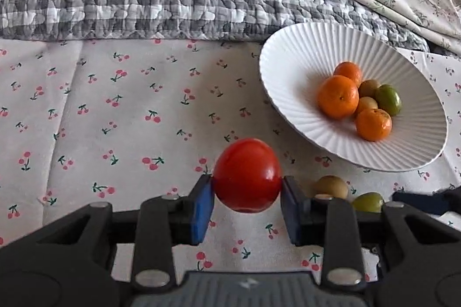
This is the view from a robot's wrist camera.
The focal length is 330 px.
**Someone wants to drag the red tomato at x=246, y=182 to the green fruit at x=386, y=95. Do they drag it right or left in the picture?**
right

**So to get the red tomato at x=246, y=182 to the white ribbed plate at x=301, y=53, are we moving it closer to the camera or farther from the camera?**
farther

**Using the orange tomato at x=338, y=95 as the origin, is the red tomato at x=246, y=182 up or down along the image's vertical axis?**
down

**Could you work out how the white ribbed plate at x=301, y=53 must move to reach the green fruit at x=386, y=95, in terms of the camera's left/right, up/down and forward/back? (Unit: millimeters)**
right by 86 millimetres / down by 48 millimetres / back by 39 millimetres

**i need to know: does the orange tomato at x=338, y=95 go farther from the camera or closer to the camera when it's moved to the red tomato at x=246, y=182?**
closer

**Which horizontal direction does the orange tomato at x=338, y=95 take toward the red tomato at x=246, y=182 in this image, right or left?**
left

